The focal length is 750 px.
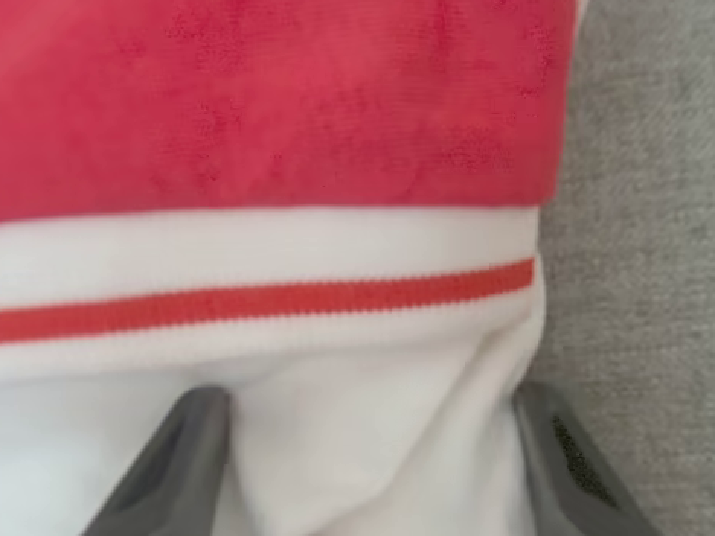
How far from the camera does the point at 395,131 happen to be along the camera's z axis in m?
0.091

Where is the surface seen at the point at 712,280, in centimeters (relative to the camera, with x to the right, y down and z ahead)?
(4.4, 0.1, 9.2)

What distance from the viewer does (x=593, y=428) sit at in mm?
91

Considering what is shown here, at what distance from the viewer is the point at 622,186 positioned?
0.097 meters

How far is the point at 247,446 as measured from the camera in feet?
0.303

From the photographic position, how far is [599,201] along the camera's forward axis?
0.097 meters

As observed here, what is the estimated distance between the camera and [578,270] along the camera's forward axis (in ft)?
0.316

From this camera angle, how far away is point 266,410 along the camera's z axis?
3.66 inches

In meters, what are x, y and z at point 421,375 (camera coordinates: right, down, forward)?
(0.008, 0.013, 0.090)

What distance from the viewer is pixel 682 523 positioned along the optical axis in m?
0.087

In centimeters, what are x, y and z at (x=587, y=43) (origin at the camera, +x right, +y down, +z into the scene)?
(3.0, -2.9, 10.3)

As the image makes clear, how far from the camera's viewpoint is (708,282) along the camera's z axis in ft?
0.302
